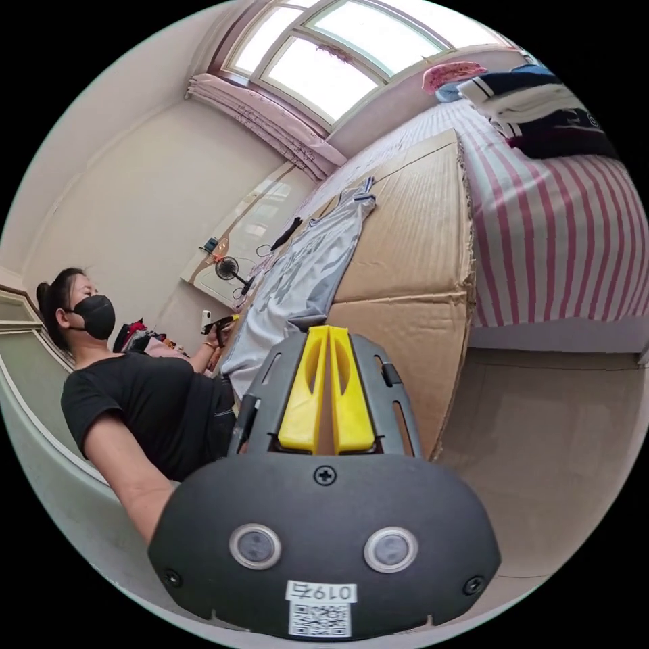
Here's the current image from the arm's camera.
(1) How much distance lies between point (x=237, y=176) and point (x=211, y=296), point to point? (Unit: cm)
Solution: Roughly 163.1 centimeters
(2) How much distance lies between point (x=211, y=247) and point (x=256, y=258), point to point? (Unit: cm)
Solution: Roughly 53.3 centimeters
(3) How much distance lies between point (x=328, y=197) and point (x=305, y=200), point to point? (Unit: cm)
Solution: Roughly 120.4 centimeters
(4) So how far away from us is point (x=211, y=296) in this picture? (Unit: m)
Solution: Roughly 1.816 meters
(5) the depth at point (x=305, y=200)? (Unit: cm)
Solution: Roughly 218.8 centimeters
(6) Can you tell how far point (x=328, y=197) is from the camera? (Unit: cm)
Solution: Roughly 125.8 centimeters
